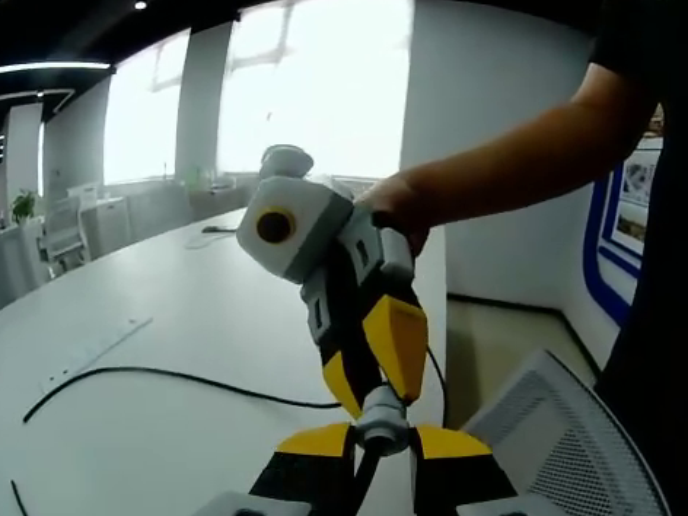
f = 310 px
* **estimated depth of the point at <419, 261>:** 98 centimetres
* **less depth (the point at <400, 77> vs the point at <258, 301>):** The point at <258, 301>
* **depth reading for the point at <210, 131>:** 278 centimetres
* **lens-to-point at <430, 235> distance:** 136 centimetres
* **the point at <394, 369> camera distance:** 13 centimetres
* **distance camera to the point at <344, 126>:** 242 centimetres
